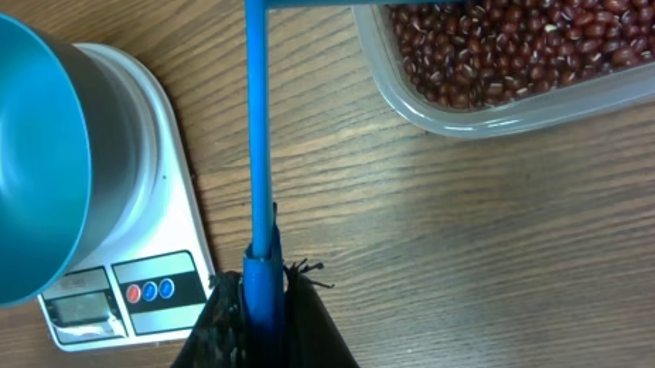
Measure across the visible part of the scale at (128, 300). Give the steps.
Physical size: about 19.8 cm
Edge pixels: (117, 346), (156, 80)
Apparent size = sqrt((156 - 117)^2 + (346 - 80)^2) = 269 px
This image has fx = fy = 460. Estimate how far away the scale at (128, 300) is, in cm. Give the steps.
Depth = focal length * physical size / apparent size = 460 * 19.8 / 269 = 33.9 cm
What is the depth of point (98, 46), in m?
0.322
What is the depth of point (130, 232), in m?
0.317
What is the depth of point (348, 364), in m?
0.059
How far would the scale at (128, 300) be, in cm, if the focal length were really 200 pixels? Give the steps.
Depth = focal length * physical size / apparent size = 200 * 19.8 / 269 = 14.7 cm
